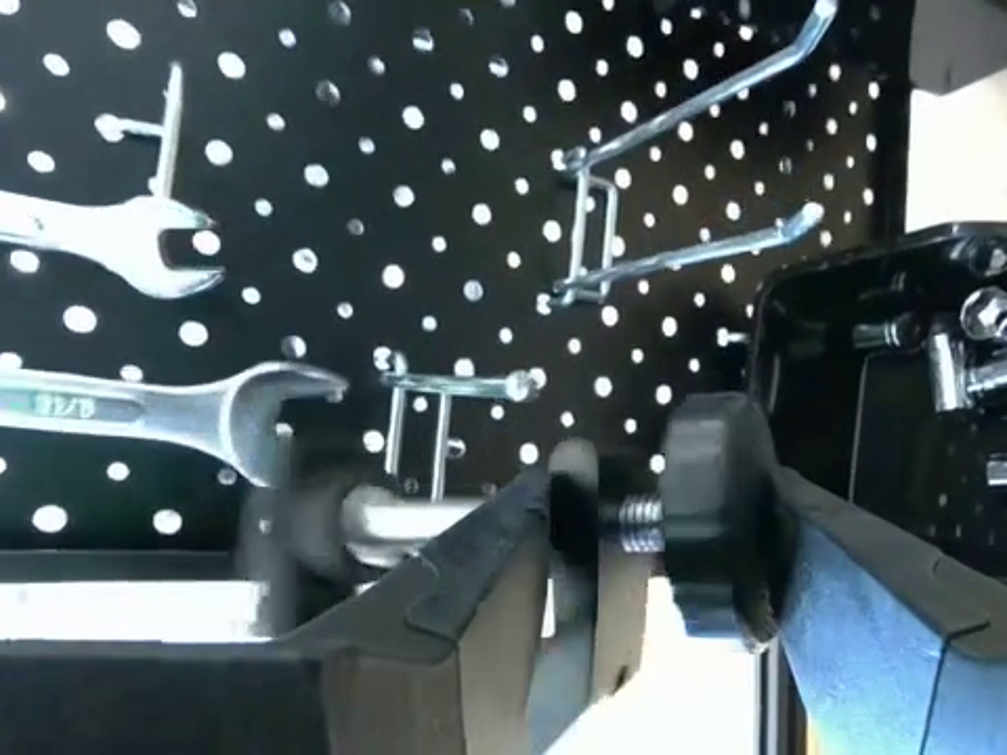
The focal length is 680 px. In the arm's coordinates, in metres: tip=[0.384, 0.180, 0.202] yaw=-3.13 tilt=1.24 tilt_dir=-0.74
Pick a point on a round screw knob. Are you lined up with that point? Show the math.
Round screw knob: at (720, 504)
Going straight down, the gripper lands at: (665, 501)
Error right in the picture: about 0.020 m
Error up in the picture: about -0.004 m
Picture right, in the arm's axes = (cos(yaw), sin(yaw)) = (cos(-3.13), sin(-3.13)) = (-1.000, -0.012)
Picture up, in the arm's axes = (-sin(yaw), cos(yaw)) = (0.012, -1.000)
Move = error right * picture right + error up * picture up = 0.020 * (-1.000, -0.012) + (-0.004) * (0.012, -1.000) = (-0.020, 0.004) m
Goal = tip + move = (0.384, 0.180) + (-0.020, 0.004) = (0.364, 0.184) m
Distance to move = sqrt((-0.020)^2 + 0.004^2) = 0.02040 m
Lined up (within 0.02 m)? 0.02040 >= 0.02, so no
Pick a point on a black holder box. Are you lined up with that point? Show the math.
Black holder box: at (934, 399)
Going straight down, the gripper lands at: (665, 501)
Error right in the picture: about -0.054 m (measured in the arm's xy plane; from this camera angle, the point appears right of the landing spot)
Error up in the picture: about 0.055 m
Picture right, in the arm's axes = (cos(yaw), sin(yaw)) = (cos(-3.13), sin(-3.13)) = (-1.000, -0.012)
Picture up, in the arm's axes = (-sin(yaw), cos(yaw)) = (0.012, -1.000)
Move = error right * picture right + error up * picture up = -0.054 * (-1.000, -0.012) + 0.055 * (0.012, -1.000) = (0.055, -0.054) m
Goal = tip + move = (0.384, 0.180) + (0.055, -0.054) = (0.439, 0.126) m
Distance to move = sqrt(0.055^2 + (-0.054)^2) = 0.077 m
Lined up (within 0.02 m)? 0.077 >= 0.02, so no
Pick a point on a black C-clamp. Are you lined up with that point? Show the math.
Black C-clamp: at (684, 523)
Going straight down, the gripper lands at: (665, 501)
Error right in the picture: about 0.016 m
Error up in the picture: about -0.006 m
Picture right, in the arm's axes = (cos(yaw), sin(yaw)) = (cos(-3.13), sin(-3.13)) = (-1.000, -0.012)
Picture up, in the arm's axes = (-sin(yaw), cos(yaw)) = (0.012, -1.000)
Move = error right * picture right + error up * picture up = 0.016 * (-1.000, -0.012) + (-0.006) * (0.012, -1.000) = (-0.016, 0.006) m
Goal = tip + move = (0.384, 0.180) + (-0.016, 0.006) = (0.368, 0.186) m
Distance to move = sqrt((-0.016)^2 + 0.006^2) = 0.017 m
Lined up (within 0.02 m)? 0.017 < 0.02, so yes
